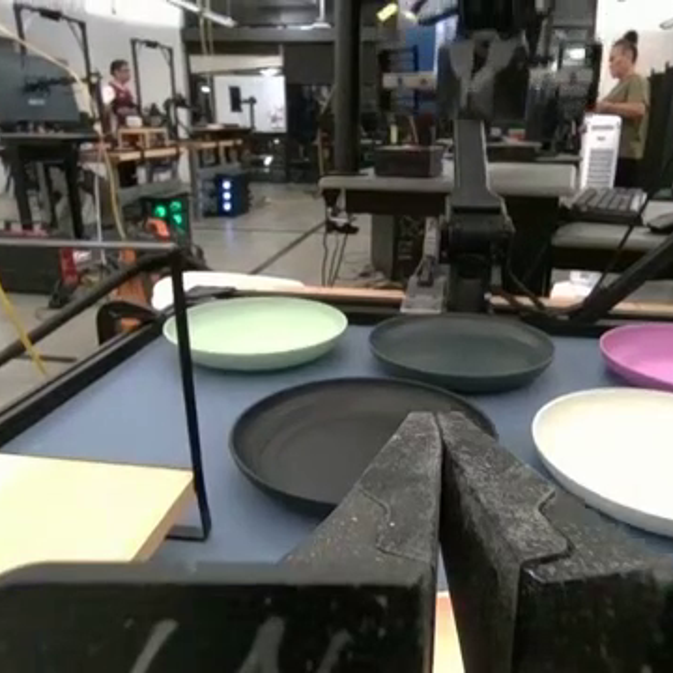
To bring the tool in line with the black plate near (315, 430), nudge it left.
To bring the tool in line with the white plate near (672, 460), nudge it right.
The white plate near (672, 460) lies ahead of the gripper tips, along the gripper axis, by 299mm.
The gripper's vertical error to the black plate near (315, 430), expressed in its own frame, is 177mm down.
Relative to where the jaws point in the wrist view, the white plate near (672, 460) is 182mm down.
